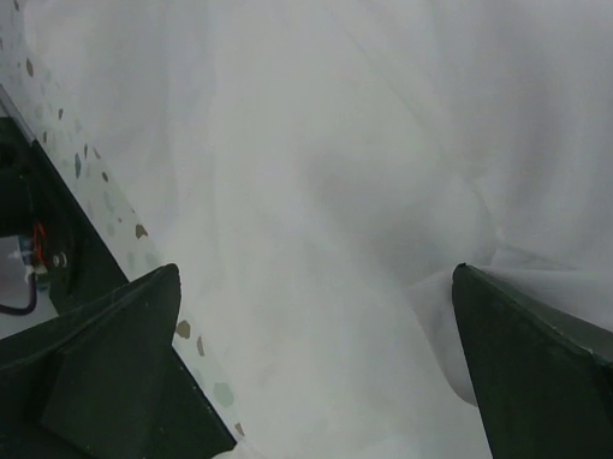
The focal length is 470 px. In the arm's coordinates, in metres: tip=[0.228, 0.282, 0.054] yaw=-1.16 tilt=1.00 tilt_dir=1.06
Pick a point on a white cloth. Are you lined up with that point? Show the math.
White cloth: pixel (338, 113)
Going straight down, the gripper lands at: (394, 255)
Gap right in the image ~ -0.026 m
Gap up in the image ~ 0.054 m
Image right, in the arm's axes = (cos(yaw), sin(yaw)) = (cos(-1.16), sin(-1.16)) = (0.399, -0.917)
Image up, in the arm's axes = (-sin(yaw), cos(yaw)) = (0.917, 0.399)
Move = gap right * image right + gap up * image up = -0.026 * (0.399, -0.917) + 0.054 * (0.917, 0.399) = (0.039, 0.045) m
Goal = tip + move = (0.228, 0.282) + (0.039, 0.045) = (0.267, 0.327) m
Length of the move = sqrt(0.039**2 + 0.045**2) = 0.060 m
Lined up (within 0.02 m)? 0.060 >= 0.02, so no
